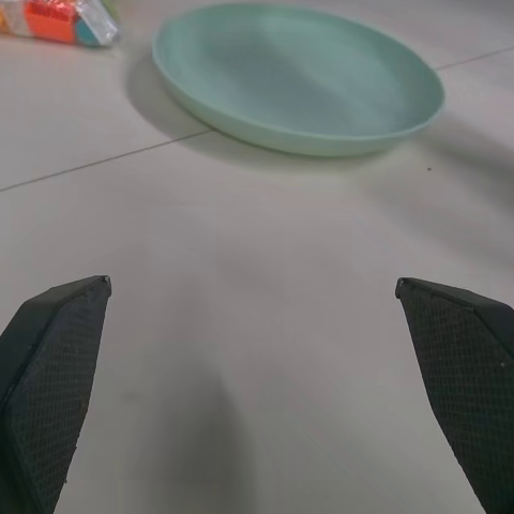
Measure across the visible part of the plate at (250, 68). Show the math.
True size ≈ 18.2 cm
Opposite edges: (151, 42), (434, 117)
Apparent size = √((434 − 151)² + (117 − 42)²) = 293 px
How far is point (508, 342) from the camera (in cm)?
6.7
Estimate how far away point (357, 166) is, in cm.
24.6
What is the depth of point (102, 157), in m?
0.227
